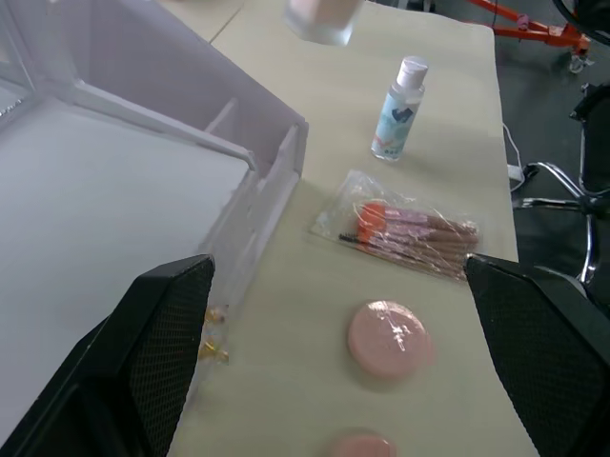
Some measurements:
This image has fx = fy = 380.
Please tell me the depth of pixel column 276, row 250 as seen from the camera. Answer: 0.306 metres
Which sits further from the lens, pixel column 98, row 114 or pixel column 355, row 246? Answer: pixel column 355, row 246
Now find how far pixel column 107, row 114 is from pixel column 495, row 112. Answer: 0.434 metres
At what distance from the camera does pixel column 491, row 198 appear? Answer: 0.363 metres
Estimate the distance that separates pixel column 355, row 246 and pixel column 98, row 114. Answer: 0.206 metres
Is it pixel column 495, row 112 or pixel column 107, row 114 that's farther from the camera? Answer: pixel column 495, row 112
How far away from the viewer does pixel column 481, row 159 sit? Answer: 0.399 metres
